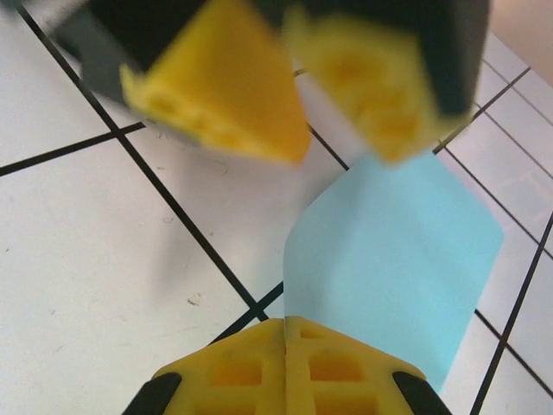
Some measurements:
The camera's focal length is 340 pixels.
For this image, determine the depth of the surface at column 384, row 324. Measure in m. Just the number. 0.156
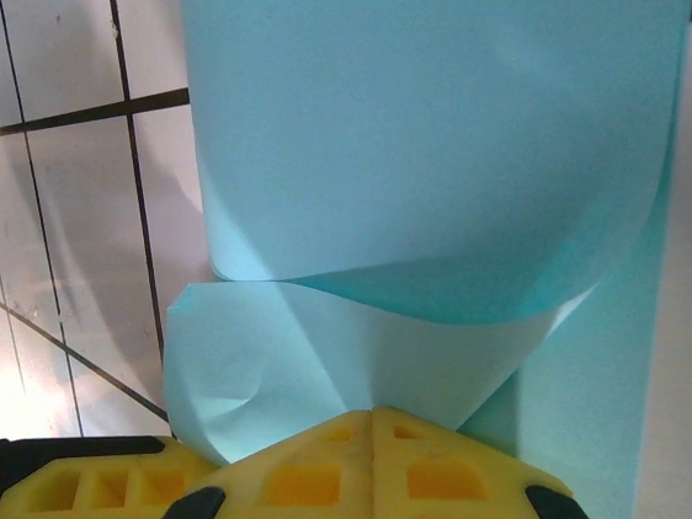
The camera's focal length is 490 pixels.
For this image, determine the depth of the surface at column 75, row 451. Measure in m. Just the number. 0.126
